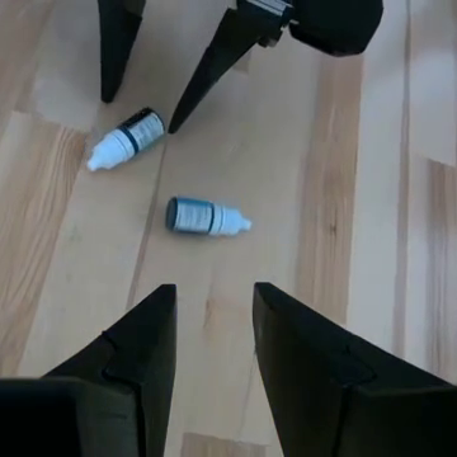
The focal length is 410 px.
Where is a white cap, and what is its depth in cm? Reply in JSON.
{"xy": [114, 151], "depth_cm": 22.8}
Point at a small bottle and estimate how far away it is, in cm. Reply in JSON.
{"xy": [140, 131], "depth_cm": 23.4}
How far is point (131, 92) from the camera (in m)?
0.251
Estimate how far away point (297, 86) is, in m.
0.287
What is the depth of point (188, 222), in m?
0.225
